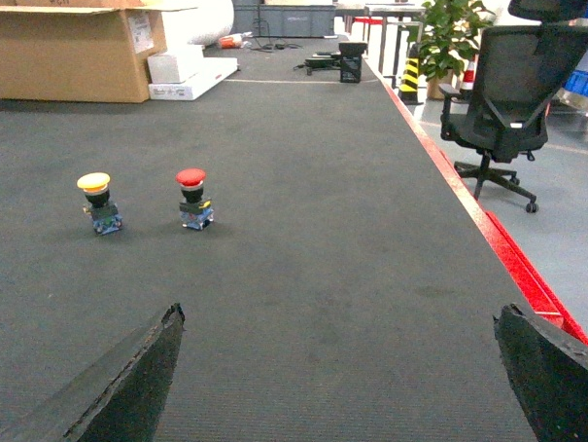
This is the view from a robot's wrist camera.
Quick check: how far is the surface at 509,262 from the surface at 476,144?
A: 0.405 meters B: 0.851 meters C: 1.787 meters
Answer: C: 1.787 meters
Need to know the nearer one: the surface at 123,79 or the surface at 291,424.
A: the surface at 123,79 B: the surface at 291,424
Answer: B: the surface at 291,424
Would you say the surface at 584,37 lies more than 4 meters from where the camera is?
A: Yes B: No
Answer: B: No
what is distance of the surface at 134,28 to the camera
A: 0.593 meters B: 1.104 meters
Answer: B: 1.104 meters
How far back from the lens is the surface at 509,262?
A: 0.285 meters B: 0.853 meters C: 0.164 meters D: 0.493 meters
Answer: D: 0.493 meters
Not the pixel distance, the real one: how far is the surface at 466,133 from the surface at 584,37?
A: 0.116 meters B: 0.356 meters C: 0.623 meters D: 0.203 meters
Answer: C: 0.623 meters
